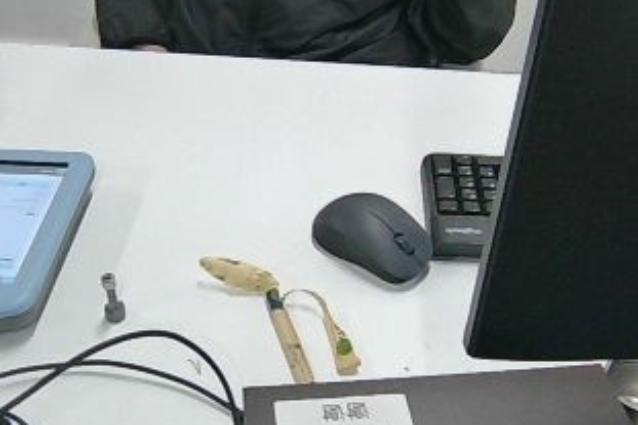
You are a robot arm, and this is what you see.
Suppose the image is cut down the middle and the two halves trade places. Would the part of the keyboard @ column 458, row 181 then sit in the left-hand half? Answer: Yes
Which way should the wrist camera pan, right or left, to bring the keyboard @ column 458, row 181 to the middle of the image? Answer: Right
